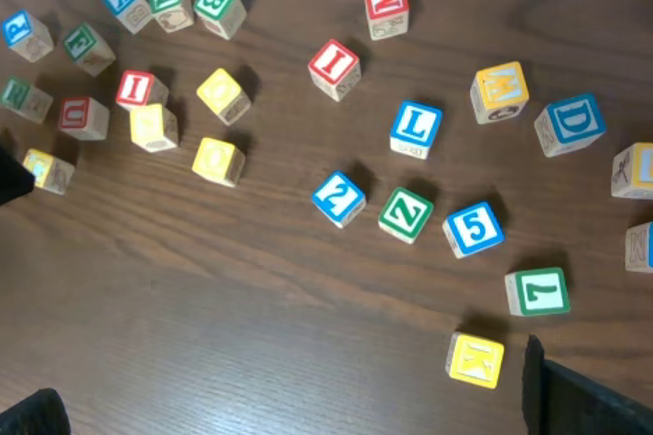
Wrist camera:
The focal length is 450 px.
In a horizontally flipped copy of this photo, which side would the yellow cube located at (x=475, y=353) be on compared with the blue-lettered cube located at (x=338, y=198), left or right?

left

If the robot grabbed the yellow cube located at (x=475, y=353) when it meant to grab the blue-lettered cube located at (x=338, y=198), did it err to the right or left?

right

